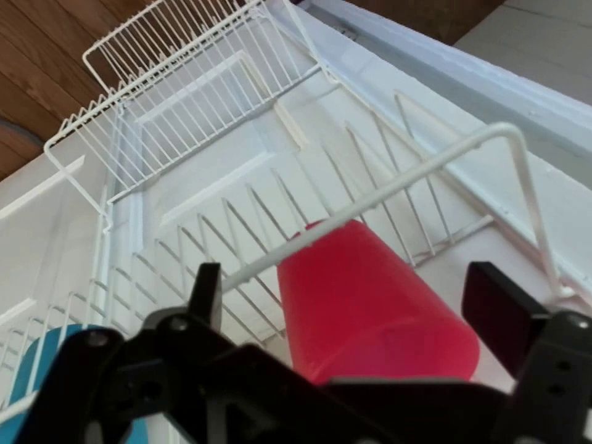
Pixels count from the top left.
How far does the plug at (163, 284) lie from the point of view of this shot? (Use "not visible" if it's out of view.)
not visible
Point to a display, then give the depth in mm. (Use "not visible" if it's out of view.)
not visible
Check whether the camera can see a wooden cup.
no
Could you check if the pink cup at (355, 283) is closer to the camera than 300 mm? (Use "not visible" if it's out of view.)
yes
